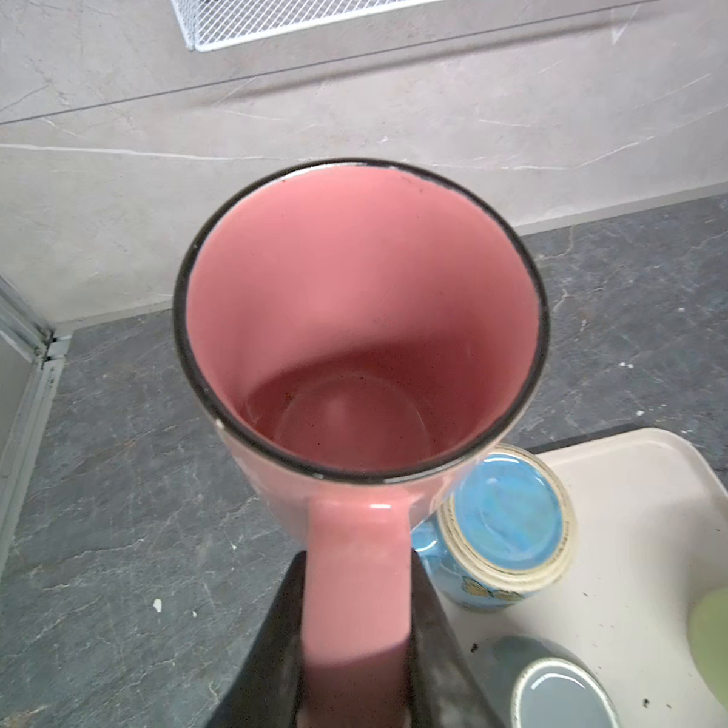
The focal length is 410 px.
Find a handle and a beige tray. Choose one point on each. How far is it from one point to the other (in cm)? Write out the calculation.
Handle: at (355, 608), depth ≈ 6.8 cm
Beige tray: at (671, 542), depth ≈ 33.2 cm
Difference in the image plane ≈ 27.8 cm
Depth difference = 33.2 - 6.8 = 26.4 cm
Total distance = √(difference in the image plane² + depth difference²) = √(27.8² + 26.4²) = 38.3 cm
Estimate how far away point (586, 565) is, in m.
0.33
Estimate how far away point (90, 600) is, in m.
0.35
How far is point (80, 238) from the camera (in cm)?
48.4
